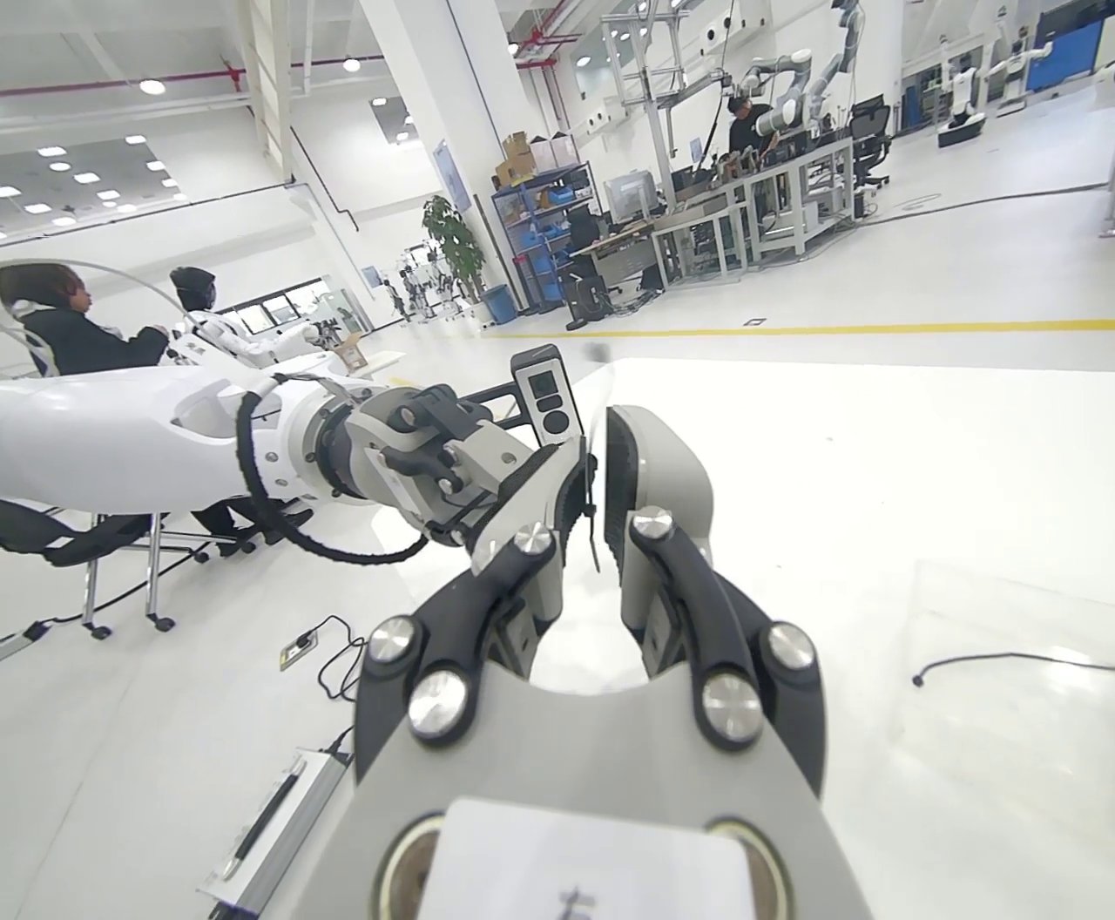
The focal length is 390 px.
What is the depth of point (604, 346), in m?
3.131
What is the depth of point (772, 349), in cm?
221.4
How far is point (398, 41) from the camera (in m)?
3.825
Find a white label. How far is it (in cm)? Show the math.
Position in the image: (501, 861)
Opposite edges: (435, 859), (746, 859)
Span in pixels = 746 - 435 = 311 px
Real span ≈ 3.6 cm
Distance from the camera = focal length × real span / span in pixels = 390 × 3.6 / 311 = 4.5 cm
